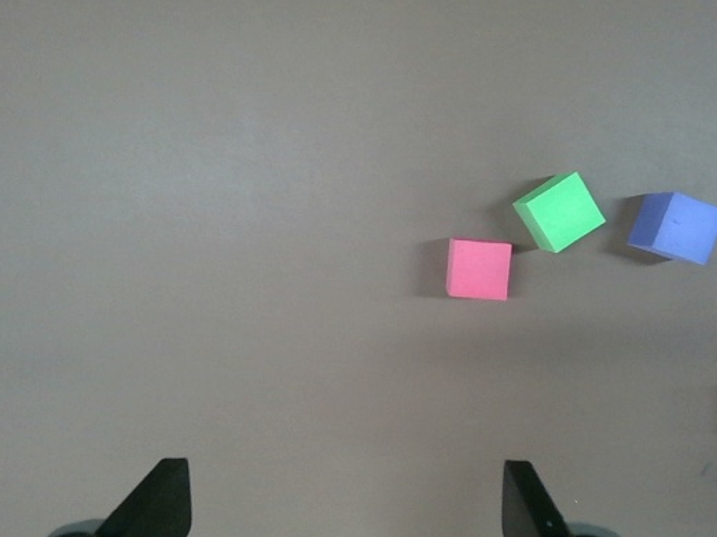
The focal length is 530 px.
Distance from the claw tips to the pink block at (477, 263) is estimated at 41.9 cm.
